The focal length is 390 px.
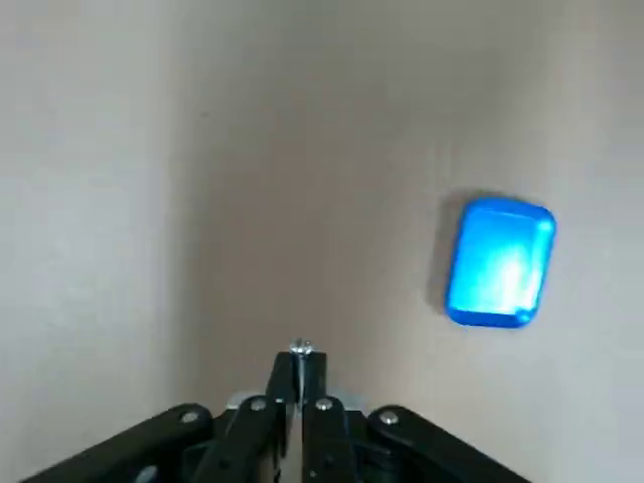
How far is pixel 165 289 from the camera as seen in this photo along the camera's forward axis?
0.963ft

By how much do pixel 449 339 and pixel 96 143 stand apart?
0.320 m

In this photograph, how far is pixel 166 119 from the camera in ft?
0.899

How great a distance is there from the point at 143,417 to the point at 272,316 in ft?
0.424

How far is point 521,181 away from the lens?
33.3 centimetres

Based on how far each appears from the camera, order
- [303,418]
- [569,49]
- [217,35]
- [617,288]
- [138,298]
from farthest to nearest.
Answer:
[617,288], [569,49], [138,298], [217,35], [303,418]

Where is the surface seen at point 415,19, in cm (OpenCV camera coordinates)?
(6.9, -17.3, 29.5)

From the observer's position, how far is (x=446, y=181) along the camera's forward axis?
0.321m

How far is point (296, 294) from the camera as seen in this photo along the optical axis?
0.314 metres

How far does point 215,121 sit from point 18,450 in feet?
0.946

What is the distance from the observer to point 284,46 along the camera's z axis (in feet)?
0.920

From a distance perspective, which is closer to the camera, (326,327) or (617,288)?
(326,327)

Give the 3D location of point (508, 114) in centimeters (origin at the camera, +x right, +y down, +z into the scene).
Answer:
(15.3, -11.0, 32.1)

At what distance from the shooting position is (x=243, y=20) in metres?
0.272

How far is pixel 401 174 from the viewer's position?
313 millimetres

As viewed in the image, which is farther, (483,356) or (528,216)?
(483,356)

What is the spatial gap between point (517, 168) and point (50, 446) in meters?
0.436

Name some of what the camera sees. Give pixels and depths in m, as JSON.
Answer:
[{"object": "long screw", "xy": [300, 351], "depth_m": 0.145}, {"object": "small tray", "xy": [501, 261], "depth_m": 0.324}]
